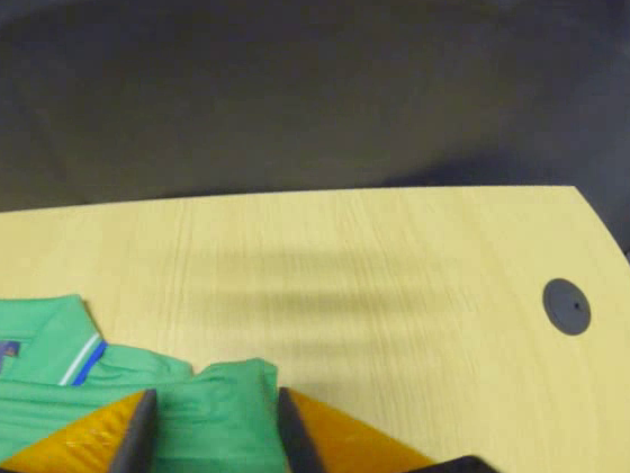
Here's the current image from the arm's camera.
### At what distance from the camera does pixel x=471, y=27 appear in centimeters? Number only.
18.8

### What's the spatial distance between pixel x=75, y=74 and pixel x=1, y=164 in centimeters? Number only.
11.5

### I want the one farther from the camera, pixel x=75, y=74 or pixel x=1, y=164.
pixel x=1, y=164

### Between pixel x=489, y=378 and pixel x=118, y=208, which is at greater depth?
pixel x=118, y=208

